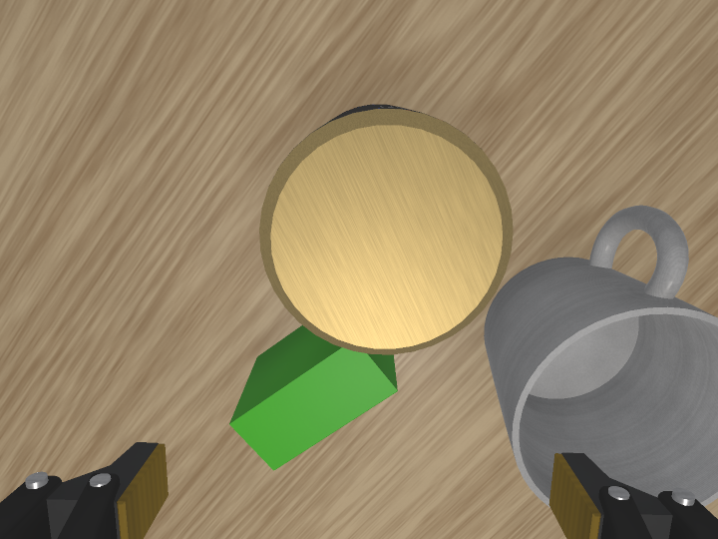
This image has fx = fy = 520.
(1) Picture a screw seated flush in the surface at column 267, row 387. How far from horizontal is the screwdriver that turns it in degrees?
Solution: 0°
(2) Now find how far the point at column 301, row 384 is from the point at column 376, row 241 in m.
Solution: 0.094m
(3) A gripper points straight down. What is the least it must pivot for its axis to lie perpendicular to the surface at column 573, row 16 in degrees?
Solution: 0°
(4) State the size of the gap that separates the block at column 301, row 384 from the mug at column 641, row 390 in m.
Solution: 0.043m
